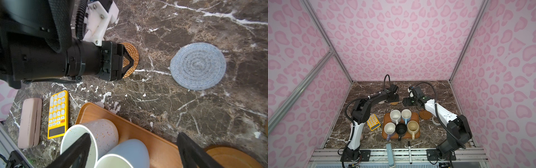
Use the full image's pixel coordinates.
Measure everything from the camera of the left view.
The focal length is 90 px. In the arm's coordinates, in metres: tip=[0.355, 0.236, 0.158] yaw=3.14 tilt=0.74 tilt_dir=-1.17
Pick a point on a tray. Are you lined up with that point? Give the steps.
Tray: pixel (158, 148)
Spot straight below the gripper: (152, 118)
Gap right in the image ≈ 0.011 m
Gap up in the image ≈ -0.060 m
Image right, in the arm's axes = (cos(yaw), sin(yaw)) = (cos(3.14), sin(3.14)) = (-1.000, 0.002)
Image up, in the arm's axes = (-sin(yaw), cos(yaw)) = (-0.002, -1.000)
Move = gap right · image right + gap up · image up = 0.011 · (-1.000, 0.002) + (-0.060) · (-0.002, -1.000) = (-0.011, 0.060) m
New position = tip + move = (0.355, 0.236) + (-0.011, 0.060) = (0.344, 0.296) m
Distance to move = √((-0.011)² + 0.060²) = 0.061 m
Lined up (within 0.02 m)? 0.061 ≥ 0.02, so no
